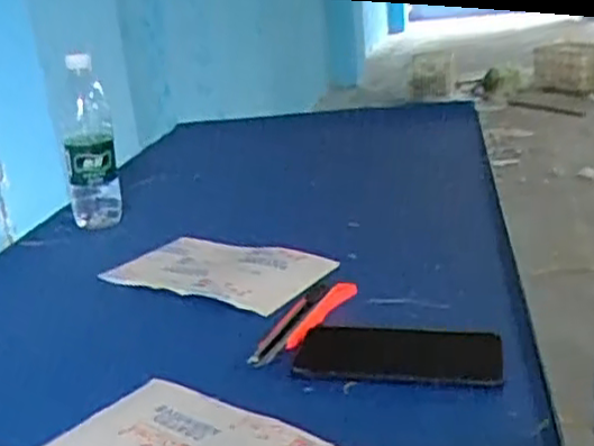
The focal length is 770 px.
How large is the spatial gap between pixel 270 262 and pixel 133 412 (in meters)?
0.317

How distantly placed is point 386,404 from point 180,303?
30.9 centimetres

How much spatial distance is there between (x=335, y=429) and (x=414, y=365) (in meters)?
0.149

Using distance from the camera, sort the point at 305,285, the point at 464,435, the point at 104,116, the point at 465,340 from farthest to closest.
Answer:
1. the point at 104,116
2. the point at 305,285
3. the point at 465,340
4. the point at 464,435

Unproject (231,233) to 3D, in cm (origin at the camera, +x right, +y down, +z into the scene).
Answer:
(-13.9, 2.2, 164.5)

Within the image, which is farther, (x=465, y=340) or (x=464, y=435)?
(x=465, y=340)

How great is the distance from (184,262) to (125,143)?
188.1 cm

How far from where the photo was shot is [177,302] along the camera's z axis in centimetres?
81.1

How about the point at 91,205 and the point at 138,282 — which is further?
the point at 91,205

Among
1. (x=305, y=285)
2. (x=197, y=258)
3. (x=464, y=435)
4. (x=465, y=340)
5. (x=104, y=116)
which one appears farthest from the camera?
(x=104, y=116)

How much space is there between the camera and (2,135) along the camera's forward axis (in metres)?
2.238

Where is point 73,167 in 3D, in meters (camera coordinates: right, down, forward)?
(-0.304, -0.075, 1.038)

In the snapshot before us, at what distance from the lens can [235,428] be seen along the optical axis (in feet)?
1.825

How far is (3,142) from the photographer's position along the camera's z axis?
224.5 cm

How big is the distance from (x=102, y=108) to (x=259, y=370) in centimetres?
53.1

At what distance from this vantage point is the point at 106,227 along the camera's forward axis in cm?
107.9

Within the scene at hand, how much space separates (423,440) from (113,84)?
224.8cm

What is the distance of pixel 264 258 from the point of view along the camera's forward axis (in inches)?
34.54

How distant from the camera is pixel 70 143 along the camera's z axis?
3.384 feet

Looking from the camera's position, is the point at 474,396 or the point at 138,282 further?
the point at 138,282

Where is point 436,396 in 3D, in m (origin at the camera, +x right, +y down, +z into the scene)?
(0.102, 0.127, 0.571)

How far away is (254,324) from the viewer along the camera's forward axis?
0.751 meters

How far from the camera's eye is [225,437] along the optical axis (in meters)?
0.546
